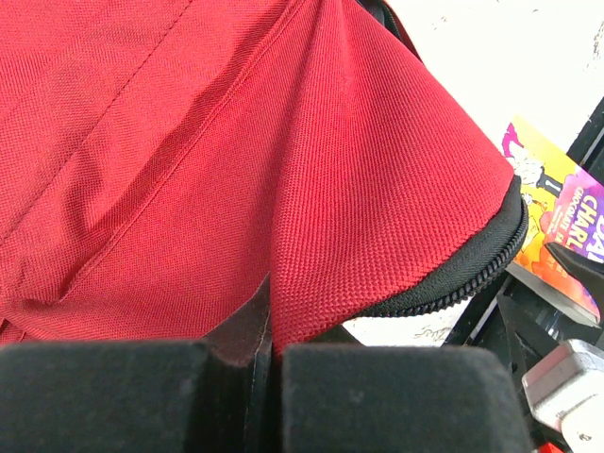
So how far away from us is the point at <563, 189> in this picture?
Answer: 36.2 cm.
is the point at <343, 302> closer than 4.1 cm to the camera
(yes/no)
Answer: No.
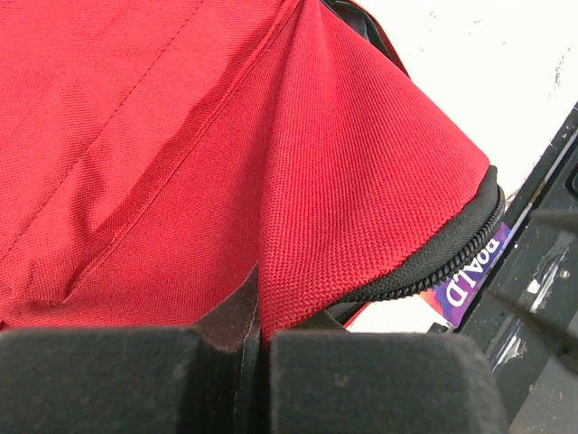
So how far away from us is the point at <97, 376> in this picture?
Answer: 3.1 cm.
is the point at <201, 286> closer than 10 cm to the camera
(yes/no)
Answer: No.
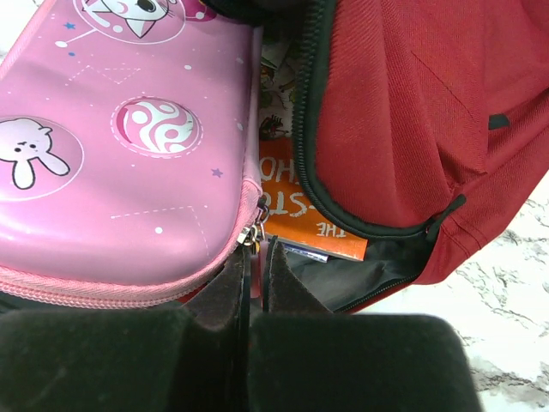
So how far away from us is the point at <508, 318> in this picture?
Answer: 28.9 cm.
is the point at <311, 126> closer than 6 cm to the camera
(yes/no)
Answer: No.
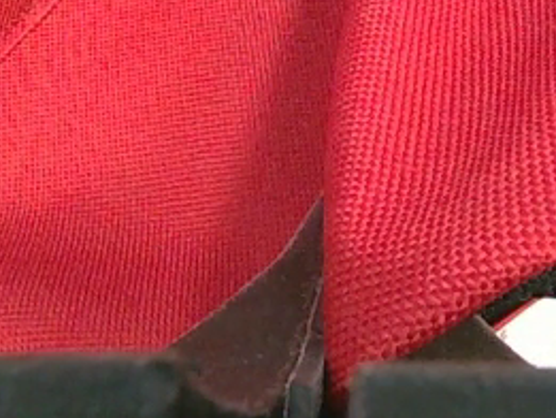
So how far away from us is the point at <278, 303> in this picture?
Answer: 9.6 cm.
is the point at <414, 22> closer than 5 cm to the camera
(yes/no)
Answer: No.
